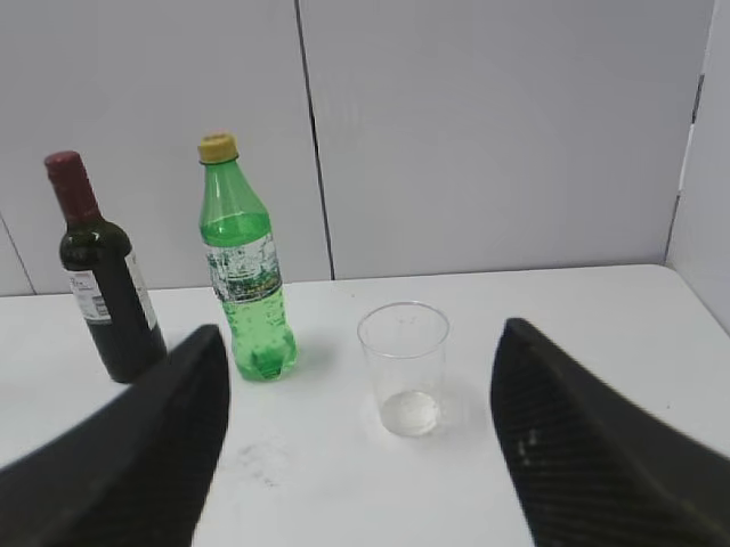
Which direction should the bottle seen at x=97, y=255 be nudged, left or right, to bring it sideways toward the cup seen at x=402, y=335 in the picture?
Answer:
Right
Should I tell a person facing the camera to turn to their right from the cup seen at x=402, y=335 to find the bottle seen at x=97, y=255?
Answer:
Yes
